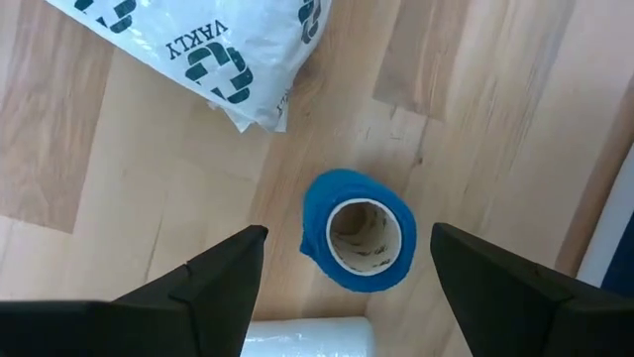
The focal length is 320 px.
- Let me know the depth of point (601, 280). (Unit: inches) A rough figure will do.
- 6 in.
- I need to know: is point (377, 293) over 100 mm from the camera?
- Yep.
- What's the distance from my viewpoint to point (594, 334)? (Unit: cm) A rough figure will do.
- 5 cm.
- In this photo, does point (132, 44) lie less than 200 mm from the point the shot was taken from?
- Yep.
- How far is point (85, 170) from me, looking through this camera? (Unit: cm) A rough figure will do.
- 17 cm.
